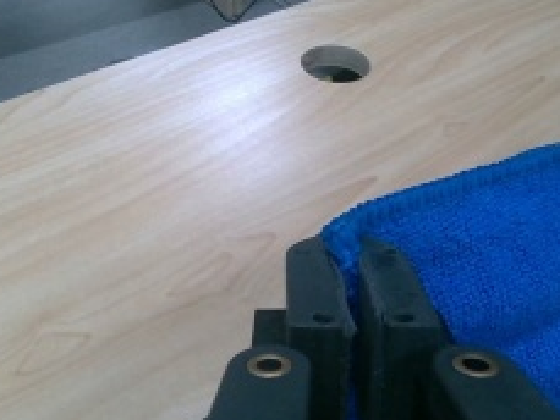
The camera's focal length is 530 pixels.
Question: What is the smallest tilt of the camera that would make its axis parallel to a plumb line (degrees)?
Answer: 44°.

